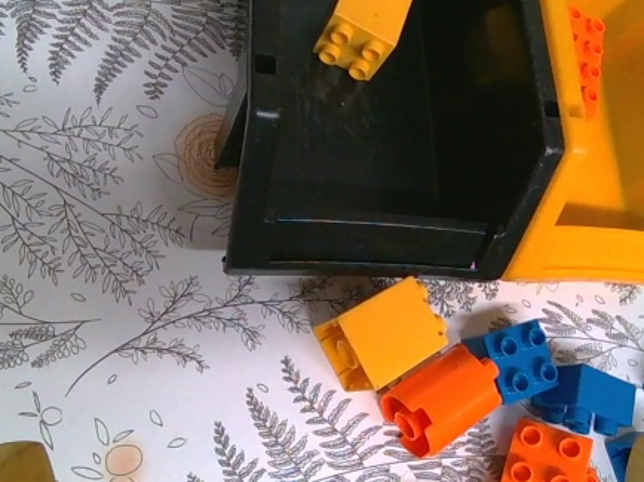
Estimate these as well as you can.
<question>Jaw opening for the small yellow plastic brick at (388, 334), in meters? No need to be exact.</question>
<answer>roughly 0.03m</answer>
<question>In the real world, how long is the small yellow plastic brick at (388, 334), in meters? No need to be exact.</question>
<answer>roughly 0.05m</answer>
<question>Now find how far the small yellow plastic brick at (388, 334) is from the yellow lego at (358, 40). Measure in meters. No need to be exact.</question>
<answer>roughly 0.13m</answer>
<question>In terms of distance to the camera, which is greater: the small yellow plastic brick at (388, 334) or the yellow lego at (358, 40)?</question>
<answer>the yellow lego</answer>
